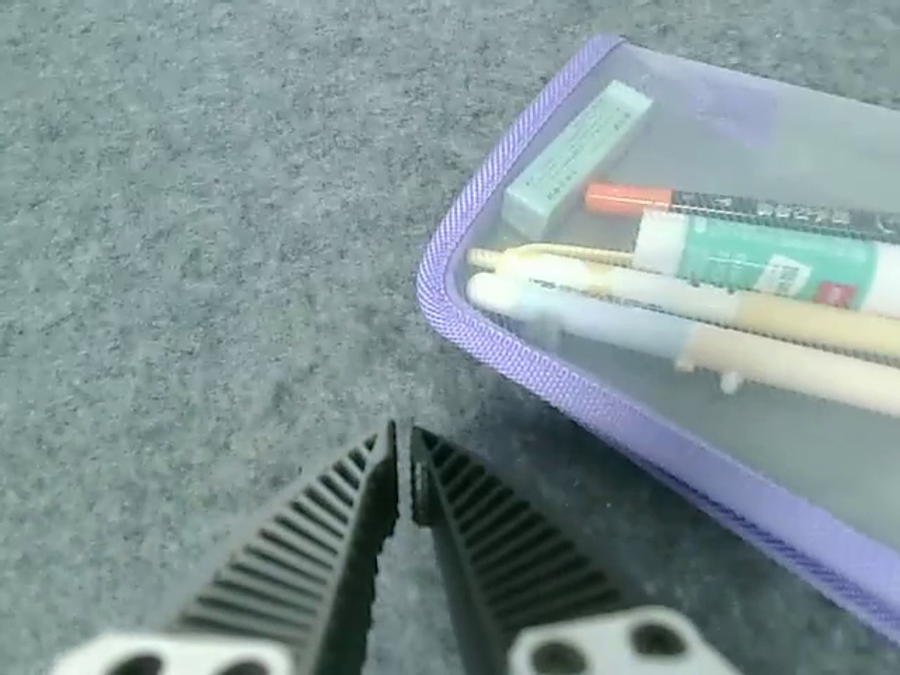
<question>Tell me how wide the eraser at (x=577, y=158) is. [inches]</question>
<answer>0.7 in.</answer>
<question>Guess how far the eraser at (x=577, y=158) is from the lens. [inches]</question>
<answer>8.5 in.</answer>
